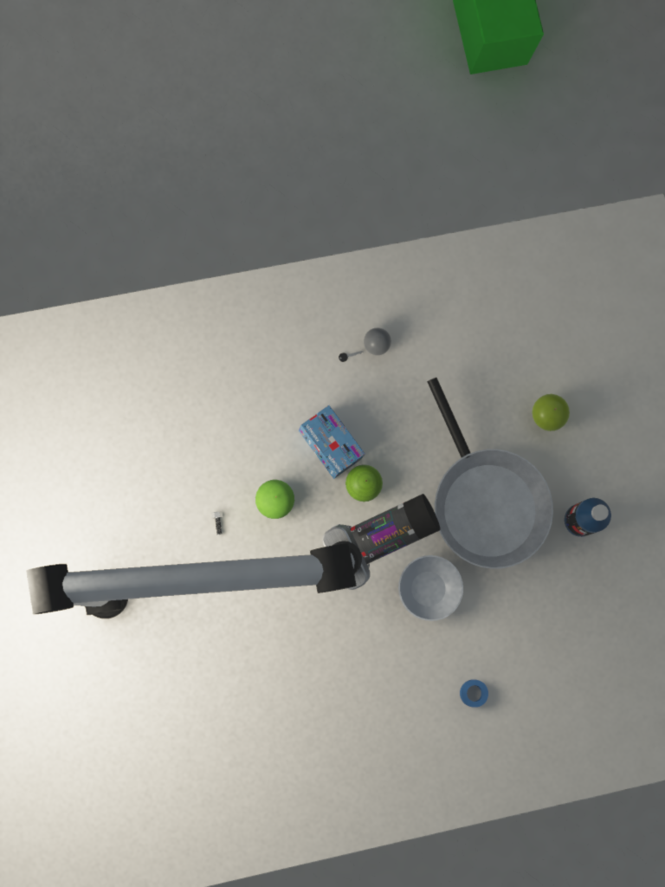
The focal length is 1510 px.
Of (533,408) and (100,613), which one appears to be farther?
(533,408)

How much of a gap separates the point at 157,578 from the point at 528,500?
0.899m

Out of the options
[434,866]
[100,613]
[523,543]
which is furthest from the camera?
[434,866]

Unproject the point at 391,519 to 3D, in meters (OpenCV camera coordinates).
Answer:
(0.110, 0.141, 2.808)

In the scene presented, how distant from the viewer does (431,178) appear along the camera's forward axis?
3.903 meters

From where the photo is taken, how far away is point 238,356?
10.016 feet

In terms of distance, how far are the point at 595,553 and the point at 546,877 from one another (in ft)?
3.380

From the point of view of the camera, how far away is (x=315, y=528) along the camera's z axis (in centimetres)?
301.4

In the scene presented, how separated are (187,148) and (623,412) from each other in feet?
4.621

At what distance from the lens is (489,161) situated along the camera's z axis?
12.871ft

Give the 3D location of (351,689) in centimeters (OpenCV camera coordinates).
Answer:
(3.7, 48.4, 297.4)

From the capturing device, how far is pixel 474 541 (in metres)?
3.034

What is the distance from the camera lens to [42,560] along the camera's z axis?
116.51 inches

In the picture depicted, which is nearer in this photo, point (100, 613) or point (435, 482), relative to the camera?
point (100, 613)

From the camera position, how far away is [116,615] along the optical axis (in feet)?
9.612

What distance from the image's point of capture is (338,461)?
2960 mm

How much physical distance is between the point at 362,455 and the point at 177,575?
1.973 ft
